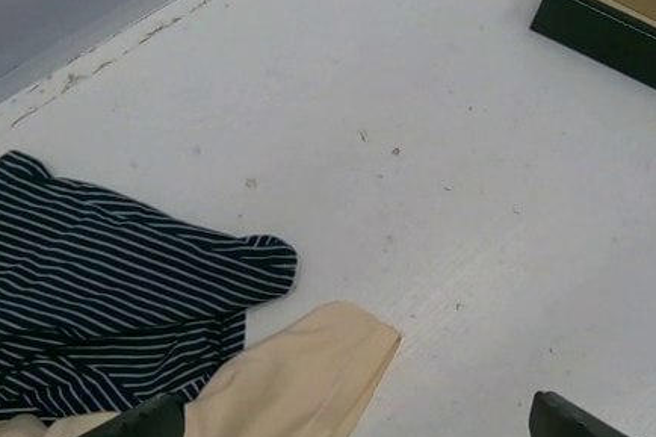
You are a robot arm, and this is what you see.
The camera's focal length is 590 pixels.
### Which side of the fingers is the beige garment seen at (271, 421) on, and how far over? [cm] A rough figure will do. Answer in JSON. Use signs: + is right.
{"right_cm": -6}

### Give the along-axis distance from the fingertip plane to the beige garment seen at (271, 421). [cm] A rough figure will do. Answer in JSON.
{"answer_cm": 10}

